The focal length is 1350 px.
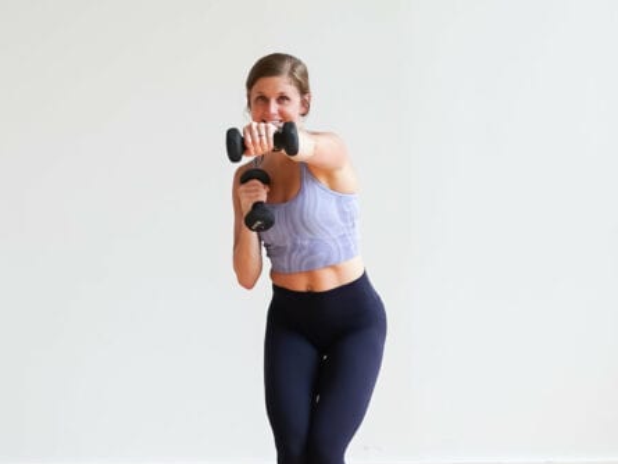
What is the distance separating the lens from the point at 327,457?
3525mm

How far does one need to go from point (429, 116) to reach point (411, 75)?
0.16 meters

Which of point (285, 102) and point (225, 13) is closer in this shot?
point (285, 102)

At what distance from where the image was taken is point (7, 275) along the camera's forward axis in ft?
15.8

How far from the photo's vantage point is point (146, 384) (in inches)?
191

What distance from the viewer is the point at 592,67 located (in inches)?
190

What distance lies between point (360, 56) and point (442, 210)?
0.62 meters

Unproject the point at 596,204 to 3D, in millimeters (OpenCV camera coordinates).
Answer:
(1026, -98, 4869)

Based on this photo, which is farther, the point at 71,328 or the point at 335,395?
the point at 71,328

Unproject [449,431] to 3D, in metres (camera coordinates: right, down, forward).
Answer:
(0.50, 0.71, 4.88)

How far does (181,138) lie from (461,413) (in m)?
1.41

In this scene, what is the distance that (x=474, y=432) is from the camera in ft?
16.0

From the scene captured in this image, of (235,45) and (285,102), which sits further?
(235,45)

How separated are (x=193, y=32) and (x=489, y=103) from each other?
1.09 metres

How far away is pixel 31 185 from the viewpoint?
480 cm

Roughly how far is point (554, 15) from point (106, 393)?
6.89 feet

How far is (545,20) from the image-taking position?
15.8 ft

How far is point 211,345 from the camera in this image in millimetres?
4848

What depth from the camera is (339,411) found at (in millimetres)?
3551

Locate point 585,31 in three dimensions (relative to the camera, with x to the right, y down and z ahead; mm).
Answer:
(981, -714, 4824)

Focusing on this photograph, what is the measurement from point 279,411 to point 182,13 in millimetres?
1777
